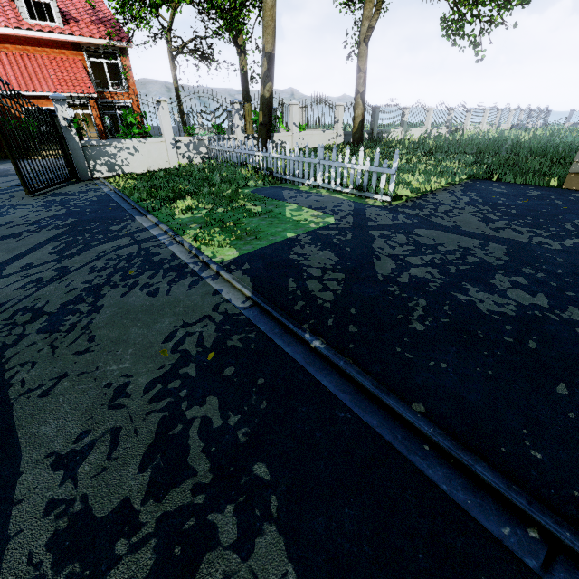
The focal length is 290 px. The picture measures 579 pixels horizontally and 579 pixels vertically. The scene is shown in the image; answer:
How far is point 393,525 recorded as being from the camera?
4.99 feet

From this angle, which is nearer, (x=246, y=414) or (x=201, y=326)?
(x=246, y=414)

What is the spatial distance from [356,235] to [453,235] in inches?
63.0

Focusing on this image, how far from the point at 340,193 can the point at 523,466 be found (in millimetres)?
6925

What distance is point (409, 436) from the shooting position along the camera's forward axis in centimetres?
196

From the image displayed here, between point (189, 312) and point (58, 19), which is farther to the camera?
point (58, 19)

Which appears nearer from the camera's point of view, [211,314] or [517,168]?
[211,314]

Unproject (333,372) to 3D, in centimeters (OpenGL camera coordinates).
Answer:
(37, -70, -246)

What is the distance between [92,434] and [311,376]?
161 centimetres

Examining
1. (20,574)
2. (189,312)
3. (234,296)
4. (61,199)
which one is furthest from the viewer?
(61,199)

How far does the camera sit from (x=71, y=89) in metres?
17.5

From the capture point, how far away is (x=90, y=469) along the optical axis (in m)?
1.77

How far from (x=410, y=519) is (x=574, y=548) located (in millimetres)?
753

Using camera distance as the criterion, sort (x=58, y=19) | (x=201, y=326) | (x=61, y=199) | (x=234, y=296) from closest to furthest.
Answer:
1. (x=201, y=326)
2. (x=234, y=296)
3. (x=61, y=199)
4. (x=58, y=19)

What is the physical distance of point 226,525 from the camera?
59.9 inches

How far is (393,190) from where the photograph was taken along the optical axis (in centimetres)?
649

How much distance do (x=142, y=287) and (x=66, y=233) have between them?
10.3 feet

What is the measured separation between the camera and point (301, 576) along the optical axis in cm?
135

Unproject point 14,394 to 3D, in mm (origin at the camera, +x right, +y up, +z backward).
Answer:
(-2150, -823, -2260)

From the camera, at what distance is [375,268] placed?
391 cm

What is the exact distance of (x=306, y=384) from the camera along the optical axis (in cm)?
235

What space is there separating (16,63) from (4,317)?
2286 cm

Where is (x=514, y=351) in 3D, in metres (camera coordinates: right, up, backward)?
(1.96, -0.54, -2.53)
